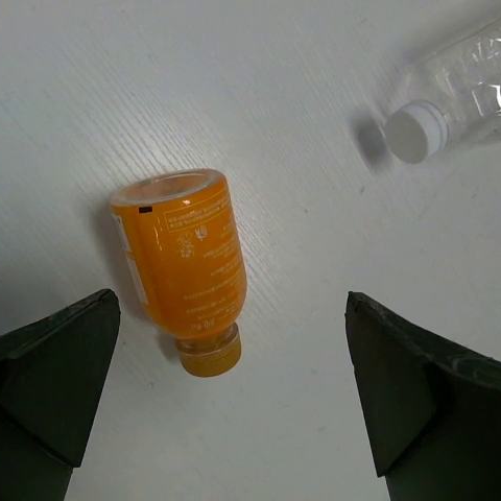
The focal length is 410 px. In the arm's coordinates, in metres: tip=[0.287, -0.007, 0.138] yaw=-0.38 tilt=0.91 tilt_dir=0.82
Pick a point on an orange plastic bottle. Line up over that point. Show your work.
Orange plastic bottle: at (174, 218)
Spot straight below the gripper: (183, 281)
Offset right in the picture ≈ -0.007 m
Offset up in the picture ≈ 0.031 m
Picture right, in the arm's axes = (cos(yaw), sin(yaw)) = (cos(-0.38), sin(-0.38)) = (0.929, -0.371)
Picture up, in the arm's axes = (-sin(yaw), cos(yaw)) = (0.371, 0.929)
Move = offset right × picture right + offset up × picture up = -0.007 × (0.929, -0.371) + 0.031 × (0.371, 0.929) = (0.005, 0.031) m
New position = tip + move = (0.287, -0.007) + (0.005, 0.031) = (0.292, 0.024) m
Length of the move = √(0.005² + 0.031²) = 0.031 m
Lined up to begin with (within 0.02 m)? 0.031 ≥ 0.02, so no
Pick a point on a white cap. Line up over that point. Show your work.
White cap: at (415, 129)
Spot straight below the gripper: (183, 281)
Offset right in the picture ≈ 0.158 m
Offset up in the picture ≈ 0.091 m
Picture right, in the arm's axes = (cos(yaw), sin(yaw)) = (cos(-0.38), sin(-0.38)) = (0.929, -0.371)
Picture up, in the arm's axes = (-sin(yaw), cos(yaw)) = (0.371, 0.929)
Move = offset right × picture right + offset up × picture up = 0.158 × (0.929, -0.371) + 0.091 × (0.371, 0.929) = (0.181, 0.026) m
New position = tip + move = (0.287, -0.007) + (0.181, 0.026) = (0.468, 0.019) m
Length of the move = √(0.181² + 0.026²) = 0.183 m
Lined up to begin with (within 0.02 m)? 0.183 ≥ 0.02, so no
